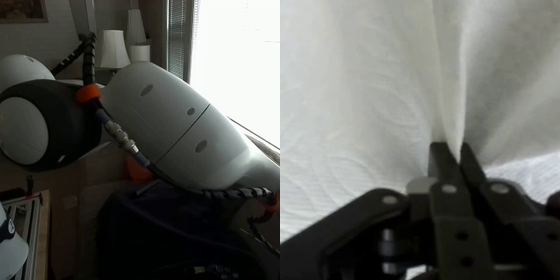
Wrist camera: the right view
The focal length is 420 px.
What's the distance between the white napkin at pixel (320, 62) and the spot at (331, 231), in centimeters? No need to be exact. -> About 10 cm apart.
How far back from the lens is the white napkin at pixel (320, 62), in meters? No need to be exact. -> Somewhere near 0.18 m.
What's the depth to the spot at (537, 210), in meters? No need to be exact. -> About 0.12 m.
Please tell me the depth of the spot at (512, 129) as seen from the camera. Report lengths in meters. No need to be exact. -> 0.18 m from the camera.
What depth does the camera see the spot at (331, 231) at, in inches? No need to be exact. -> 4 in from the camera.
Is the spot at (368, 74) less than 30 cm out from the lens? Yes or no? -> Yes.
